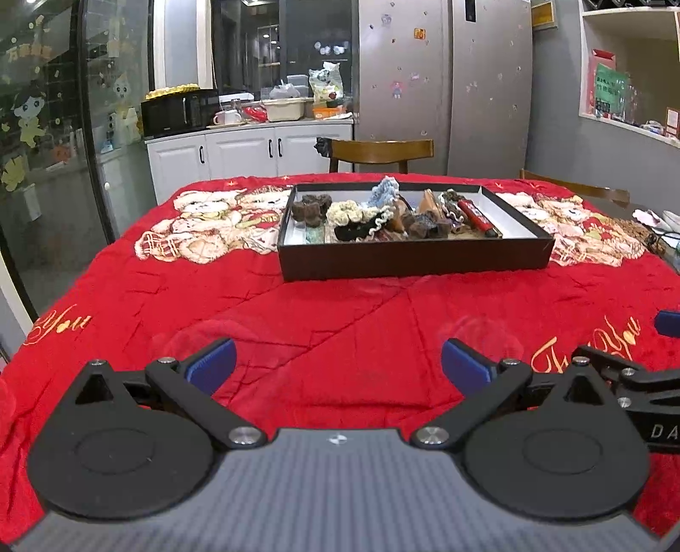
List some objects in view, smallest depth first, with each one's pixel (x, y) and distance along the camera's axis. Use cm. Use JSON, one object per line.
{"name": "black shallow box", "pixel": [524, 245], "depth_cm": 31.6}
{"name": "cream scrunchie", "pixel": [339, 213], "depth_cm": 37.6}
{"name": "red tube", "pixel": [475, 216], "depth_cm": 40.2}
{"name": "wooden chair", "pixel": [400, 153], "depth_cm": 117.3}
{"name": "silver refrigerator", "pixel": [456, 74], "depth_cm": 124.2}
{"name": "black microwave", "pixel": [177, 113], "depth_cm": 162.0}
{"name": "white plastic bag", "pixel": [288, 91], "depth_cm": 166.8}
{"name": "white cabinet", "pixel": [245, 152], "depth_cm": 177.1}
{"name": "white plastic bag", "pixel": [326, 83], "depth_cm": 178.0}
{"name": "white cabinet", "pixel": [296, 153], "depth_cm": 178.2}
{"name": "white cabinet", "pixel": [175, 163], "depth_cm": 178.3}

